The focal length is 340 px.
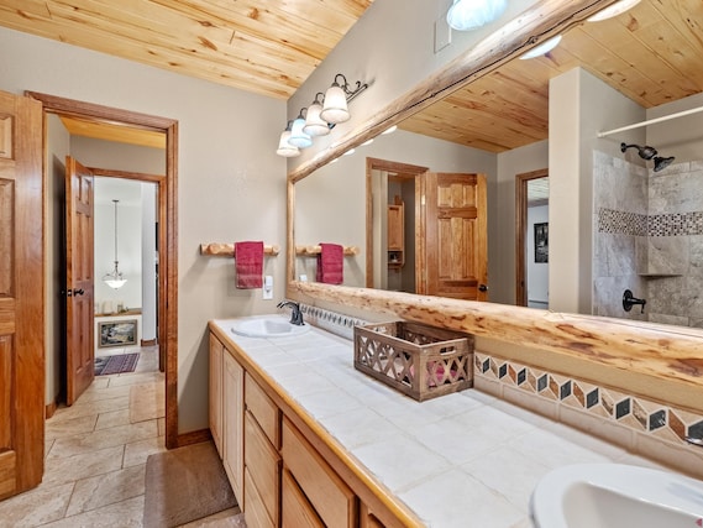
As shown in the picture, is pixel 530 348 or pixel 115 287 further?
pixel 115 287

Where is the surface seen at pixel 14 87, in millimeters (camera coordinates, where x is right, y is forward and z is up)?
(-1828, 1832, 956)

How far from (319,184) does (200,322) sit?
122cm

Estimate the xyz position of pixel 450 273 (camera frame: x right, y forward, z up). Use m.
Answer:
(0.36, 1.25, -0.04)

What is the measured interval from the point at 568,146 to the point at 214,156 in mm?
2155

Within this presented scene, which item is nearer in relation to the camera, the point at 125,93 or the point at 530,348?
the point at 530,348

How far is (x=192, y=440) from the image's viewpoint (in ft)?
7.49

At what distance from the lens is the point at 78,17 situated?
175cm

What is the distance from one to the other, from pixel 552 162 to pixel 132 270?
6.25 m

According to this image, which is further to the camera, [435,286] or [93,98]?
[93,98]

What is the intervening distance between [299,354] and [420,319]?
56cm

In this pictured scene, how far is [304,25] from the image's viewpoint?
183cm

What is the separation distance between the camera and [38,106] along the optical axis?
71.2 inches

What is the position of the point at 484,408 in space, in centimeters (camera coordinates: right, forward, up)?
(37, 96, -40)

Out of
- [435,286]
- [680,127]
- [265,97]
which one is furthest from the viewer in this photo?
[265,97]

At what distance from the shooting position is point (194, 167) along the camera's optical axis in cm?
228

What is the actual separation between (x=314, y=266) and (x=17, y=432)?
1.79 meters

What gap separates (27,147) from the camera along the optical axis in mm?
1774

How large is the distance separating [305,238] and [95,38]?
5.34 feet

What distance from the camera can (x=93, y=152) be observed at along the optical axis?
133 inches

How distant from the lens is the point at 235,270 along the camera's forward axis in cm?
242

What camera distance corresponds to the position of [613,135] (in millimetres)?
763

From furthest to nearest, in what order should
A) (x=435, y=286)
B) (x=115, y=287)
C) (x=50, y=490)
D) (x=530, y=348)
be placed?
(x=115, y=287) → (x=50, y=490) → (x=435, y=286) → (x=530, y=348)
